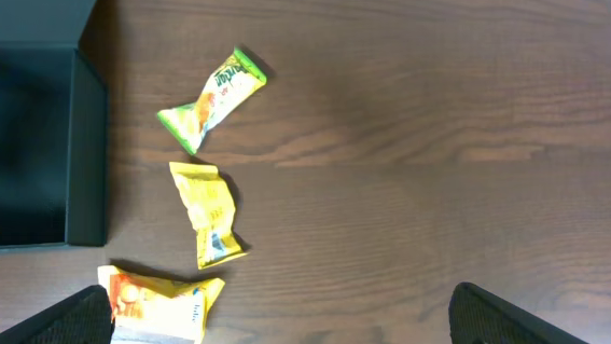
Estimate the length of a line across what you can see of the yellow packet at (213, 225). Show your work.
Physical size: about 10.6 cm
Edge pixels: (196, 165), (223, 261)
Apparent size = sqrt((223 - 196)^2 + (261 - 165)^2) = 100 px
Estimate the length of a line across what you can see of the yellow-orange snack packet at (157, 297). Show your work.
Physical size: about 5.1 cm
Edge pixels: (154, 332), (160, 278)
Apparent size = sqrt((160 - 154)^2 + (332 - 278)^2) = 54 px
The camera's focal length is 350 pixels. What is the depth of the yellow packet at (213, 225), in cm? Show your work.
Distance from the camera = focal length * physical size / apparent size = 350 * 10.6 / 100 = 37.1 cm
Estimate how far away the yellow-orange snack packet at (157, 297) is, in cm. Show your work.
Distance from the camera = focal length * physical size / apparent size = 350 * 5.1 / 54 = 33.1 cm
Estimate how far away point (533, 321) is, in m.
0.069
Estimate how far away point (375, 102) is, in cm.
42.6
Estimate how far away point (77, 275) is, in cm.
35.5
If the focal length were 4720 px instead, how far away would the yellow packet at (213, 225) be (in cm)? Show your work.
Distance from the camera = focal length * physical size / apparent size = 4720 * 10.6 / 100 = 500.3 cm
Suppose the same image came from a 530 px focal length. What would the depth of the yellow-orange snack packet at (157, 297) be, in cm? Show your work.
Distance from the camera = focal length * physical size / apparent size = 530 * 5.1 / 54 = 50.1 cm
